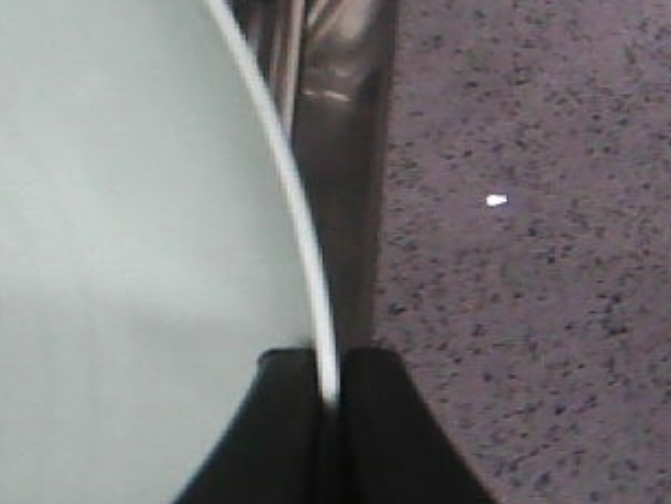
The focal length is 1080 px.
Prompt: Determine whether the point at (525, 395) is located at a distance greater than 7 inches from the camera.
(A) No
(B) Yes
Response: (B) Yes

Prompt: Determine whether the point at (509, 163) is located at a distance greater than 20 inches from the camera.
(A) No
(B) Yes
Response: (A) No

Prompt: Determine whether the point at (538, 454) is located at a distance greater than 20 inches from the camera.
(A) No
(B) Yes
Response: (A) No

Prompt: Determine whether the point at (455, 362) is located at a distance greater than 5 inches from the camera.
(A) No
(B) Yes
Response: (B) Yes

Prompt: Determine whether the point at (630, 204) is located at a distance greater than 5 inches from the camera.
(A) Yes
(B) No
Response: (A) Yes

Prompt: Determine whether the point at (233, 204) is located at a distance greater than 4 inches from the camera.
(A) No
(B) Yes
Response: (B) Yes

